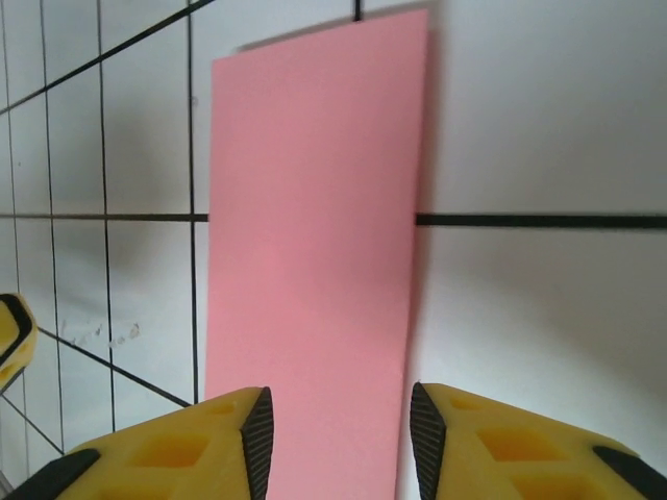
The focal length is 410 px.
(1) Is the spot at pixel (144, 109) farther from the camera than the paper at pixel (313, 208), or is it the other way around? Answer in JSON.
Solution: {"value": "spot at pixel (144, 109)"}
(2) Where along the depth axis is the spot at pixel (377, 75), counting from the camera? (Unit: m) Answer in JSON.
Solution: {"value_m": 0.13}
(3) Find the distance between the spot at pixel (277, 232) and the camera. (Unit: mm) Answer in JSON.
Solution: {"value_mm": 167}
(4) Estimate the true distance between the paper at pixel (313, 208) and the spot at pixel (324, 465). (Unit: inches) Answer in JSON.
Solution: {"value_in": 4}
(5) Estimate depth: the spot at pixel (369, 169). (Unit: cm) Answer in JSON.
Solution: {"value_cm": 14}
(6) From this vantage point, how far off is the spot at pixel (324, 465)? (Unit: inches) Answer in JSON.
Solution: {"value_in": 6}
